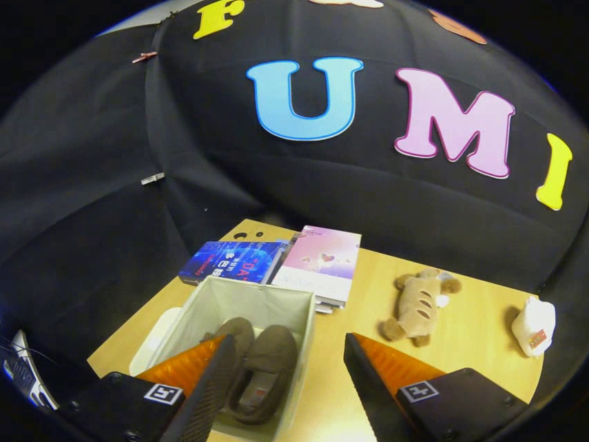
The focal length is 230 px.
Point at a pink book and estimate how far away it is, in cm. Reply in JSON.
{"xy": [322, 262], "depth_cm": 50.0}
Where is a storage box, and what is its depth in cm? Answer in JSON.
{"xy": [229, 312], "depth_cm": 43.8}
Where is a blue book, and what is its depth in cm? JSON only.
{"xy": [232, 262], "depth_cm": 58.9}
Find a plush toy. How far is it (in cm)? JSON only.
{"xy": [418, 303], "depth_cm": 42.2}
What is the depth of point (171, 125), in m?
0.71
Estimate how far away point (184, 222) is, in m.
1.00
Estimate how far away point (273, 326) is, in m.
0.40
